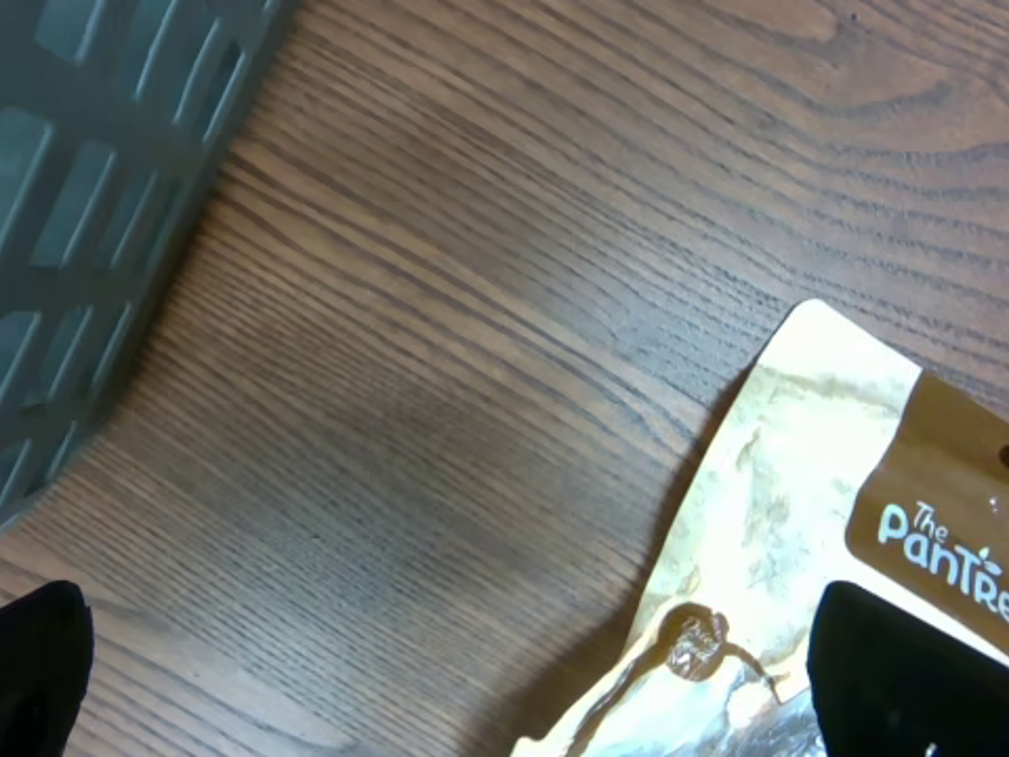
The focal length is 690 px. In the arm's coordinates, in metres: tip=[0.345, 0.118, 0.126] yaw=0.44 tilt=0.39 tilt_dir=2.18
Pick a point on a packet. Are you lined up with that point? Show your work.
Packet: pixel (869, 484)
Where the gripper would land: (462, 455)
Gap right in the picture ≈ 0.122 m
Gap up in the picture ≈ -0.002 m
Picture right, in the arm's axes = (cos(yaw), sin(yaw)) = (cos(0.44), sin(0.44)) = (0.905, 0.426)
Picture up, in the arm's axes = (-sin(yaw), cos(yaw)) = (-0.426, 0.905)
Move = gap right · picture right + gap up · picture up = 0.122 · (0.905, 0.426) + (-0.002) · (-0.426, 0.905) = (0.111, 0.050) m
Target = tip + move = (0.345, 0.118) + (0.111, 0.050) = (0.456, 0.168) m
Distance to move = √(0.111² + 0.050²) = 0.122 m
Lined up (within 0.02 m)? 0.122 ≥ 0.02, so no
